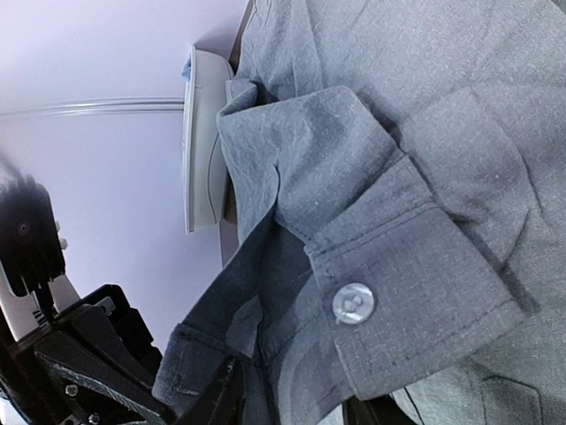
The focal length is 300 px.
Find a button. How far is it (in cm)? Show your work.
Position in the image: (354, 304)
Edge pixels: (332, 304), (375, 304)
Size in pixels = 375 − 332 = 43 px
Actual size ≈ 1.3 cm
Depth = focal length × actual size / size in pixels = 300 × 1.3 / 43 = 9.1 cm
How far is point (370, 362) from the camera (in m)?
0.070
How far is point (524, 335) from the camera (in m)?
0.063
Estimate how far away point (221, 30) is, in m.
0.508
